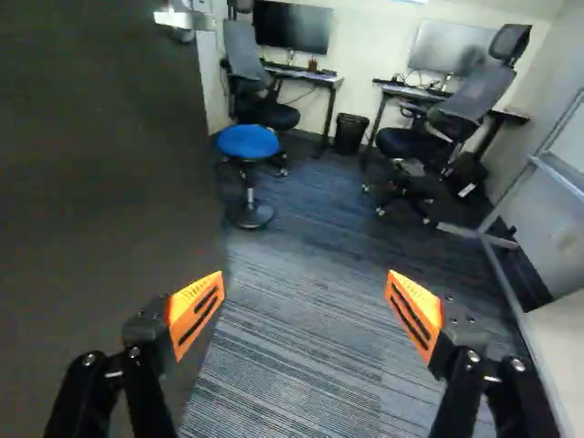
**Does this frame include the silver metal handle? Reply YES or NO.**
YES.

**What is the distance between the camera and the spot at (173, 417)? Tell me briefly.**
643 mm, roughly.

**distance from camera to the flat dark door at (101, 183)? Tell me briefly.**
304 mm.

**Find the depth of the spot at (115, 290). Tell me briefly.**
It's roughly 356 mm from the lens.

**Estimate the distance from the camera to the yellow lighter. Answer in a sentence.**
I don't see the yellow lighter anywhere in the frame.

